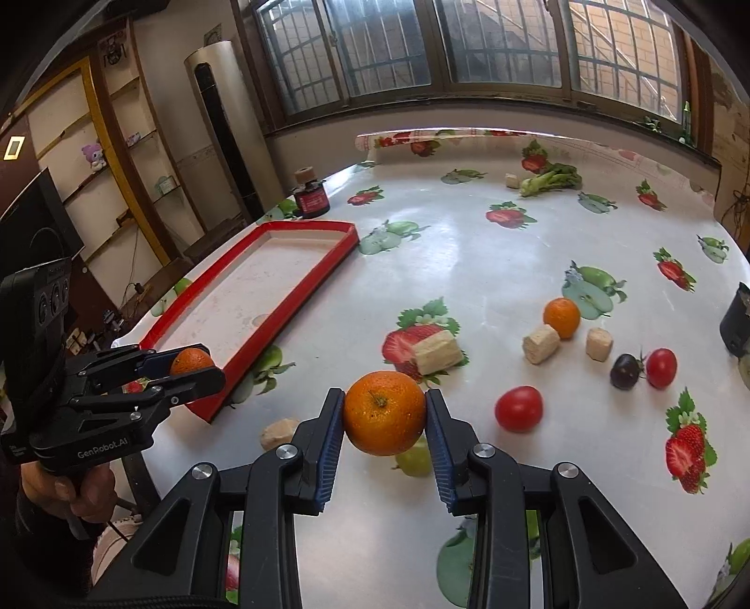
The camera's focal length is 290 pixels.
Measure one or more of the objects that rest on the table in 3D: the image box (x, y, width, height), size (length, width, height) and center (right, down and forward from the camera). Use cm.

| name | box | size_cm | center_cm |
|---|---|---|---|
| red tomato | [495, 386, 48, 46] | [3.0, 2.5, 2.6] | [9.5, 7.2, 16.7] |
| beige food chunk | [585, 328, 29, 34] | [2.3, 2.2, 1.9] | [18.5, 3.2, 18.7] |
| beige food chunk | [522, 324, 39, 40] | [2.9, 2.1, 2.4] | [13.2, 3.3, 20.0] |
| beige food chunk | [412, 330, 52, 46] | [3.5, 2.2, 2.5] | [4.8, 4.0, 21.8] |

